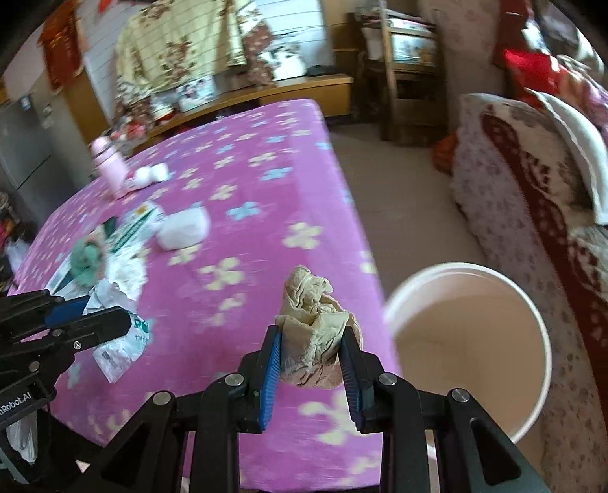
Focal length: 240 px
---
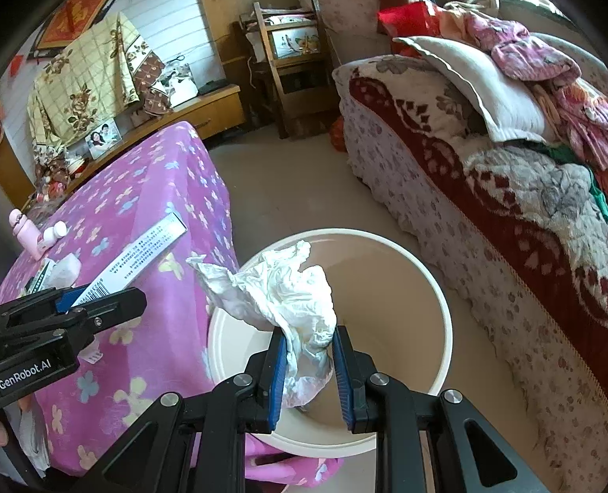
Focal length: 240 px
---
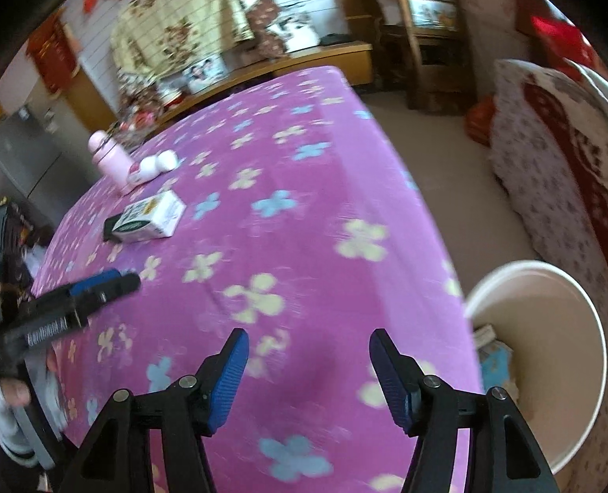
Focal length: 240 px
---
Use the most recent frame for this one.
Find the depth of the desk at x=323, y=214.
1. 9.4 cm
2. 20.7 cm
2
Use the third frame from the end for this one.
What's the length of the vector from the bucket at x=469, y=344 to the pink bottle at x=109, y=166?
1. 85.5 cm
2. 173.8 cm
1
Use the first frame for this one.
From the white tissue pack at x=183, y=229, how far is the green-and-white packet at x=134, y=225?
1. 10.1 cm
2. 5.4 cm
1
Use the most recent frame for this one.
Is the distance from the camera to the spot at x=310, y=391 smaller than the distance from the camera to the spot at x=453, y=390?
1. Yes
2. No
2
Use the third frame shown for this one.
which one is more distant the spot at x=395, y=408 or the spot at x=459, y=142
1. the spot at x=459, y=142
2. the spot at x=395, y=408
1
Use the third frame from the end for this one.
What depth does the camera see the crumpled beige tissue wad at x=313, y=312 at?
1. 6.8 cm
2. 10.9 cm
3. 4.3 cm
2
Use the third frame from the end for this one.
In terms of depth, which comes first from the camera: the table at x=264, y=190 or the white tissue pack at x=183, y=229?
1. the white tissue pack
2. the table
1
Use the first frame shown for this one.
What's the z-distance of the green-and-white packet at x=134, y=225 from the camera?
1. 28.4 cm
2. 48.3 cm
1
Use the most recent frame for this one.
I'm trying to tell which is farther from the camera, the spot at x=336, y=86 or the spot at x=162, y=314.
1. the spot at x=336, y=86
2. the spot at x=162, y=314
1
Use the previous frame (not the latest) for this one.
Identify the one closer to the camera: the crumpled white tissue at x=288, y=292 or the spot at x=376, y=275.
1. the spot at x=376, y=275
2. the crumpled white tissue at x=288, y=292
2
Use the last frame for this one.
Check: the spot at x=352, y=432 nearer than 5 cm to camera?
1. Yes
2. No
2
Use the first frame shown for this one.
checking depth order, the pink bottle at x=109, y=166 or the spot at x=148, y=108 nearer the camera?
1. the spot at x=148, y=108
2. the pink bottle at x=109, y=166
2
